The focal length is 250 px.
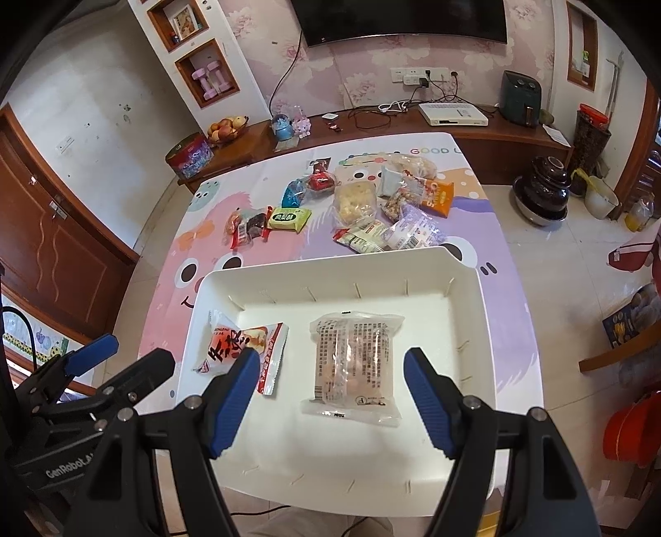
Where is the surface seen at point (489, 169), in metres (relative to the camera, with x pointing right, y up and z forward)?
(0.867, 0.632, 1.079)

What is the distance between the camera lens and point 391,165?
0.364 meters

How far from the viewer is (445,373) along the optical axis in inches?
9.73

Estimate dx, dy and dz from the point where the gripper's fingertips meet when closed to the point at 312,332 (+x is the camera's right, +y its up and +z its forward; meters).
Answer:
(-0.024, -0.022, 0.174)

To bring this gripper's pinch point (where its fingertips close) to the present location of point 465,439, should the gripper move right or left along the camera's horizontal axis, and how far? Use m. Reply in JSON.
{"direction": "right", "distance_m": 0.040}

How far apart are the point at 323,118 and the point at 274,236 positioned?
1.204 m

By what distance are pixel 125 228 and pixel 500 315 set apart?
2.500m

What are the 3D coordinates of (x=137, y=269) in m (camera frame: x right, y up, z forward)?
(-1.637, 0.123, 1.670)

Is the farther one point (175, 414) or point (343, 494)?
point (343, 494)

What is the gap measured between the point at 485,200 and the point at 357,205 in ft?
0.713

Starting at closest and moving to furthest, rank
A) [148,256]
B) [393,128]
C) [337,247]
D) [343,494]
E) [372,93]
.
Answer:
[343,494], [337,247], [393,128], [372,93], [148,256]

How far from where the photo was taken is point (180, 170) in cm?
102.8

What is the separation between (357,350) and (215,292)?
19.7 cm

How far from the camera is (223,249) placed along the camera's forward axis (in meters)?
0.440

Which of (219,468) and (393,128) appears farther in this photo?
(393,128)

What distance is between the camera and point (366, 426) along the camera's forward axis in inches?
9.57

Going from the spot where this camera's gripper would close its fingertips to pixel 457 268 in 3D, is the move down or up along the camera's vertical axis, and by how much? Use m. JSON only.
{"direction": "up", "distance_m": 0.054}

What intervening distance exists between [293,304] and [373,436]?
196 millimetres

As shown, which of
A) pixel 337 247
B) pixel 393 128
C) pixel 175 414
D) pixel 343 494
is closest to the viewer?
pixel 175 414

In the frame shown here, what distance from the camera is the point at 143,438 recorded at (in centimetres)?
5.7

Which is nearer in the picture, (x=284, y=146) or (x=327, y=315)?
(x=327, y=315)

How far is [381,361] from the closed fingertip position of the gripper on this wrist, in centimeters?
12.7

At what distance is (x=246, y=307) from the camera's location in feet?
1.150

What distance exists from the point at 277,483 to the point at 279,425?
0.077 metres

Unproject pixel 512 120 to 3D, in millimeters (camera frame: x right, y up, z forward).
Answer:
(986, 894, 885)

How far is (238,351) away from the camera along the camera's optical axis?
0.850 feet

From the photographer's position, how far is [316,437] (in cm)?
24.9
